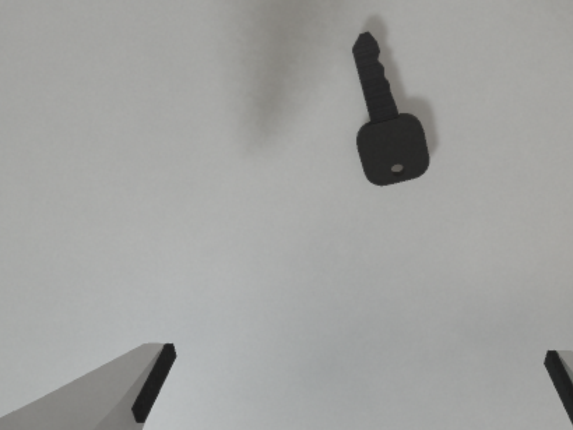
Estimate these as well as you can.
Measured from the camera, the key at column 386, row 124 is 12 cm away.
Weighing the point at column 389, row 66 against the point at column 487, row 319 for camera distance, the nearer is the point at column 389, row 66.
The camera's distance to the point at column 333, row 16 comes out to 11 cm.
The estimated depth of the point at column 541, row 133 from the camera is 12 cm.
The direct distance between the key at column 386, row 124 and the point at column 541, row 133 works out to 5 cm.
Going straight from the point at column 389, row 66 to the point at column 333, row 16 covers 2 cm.
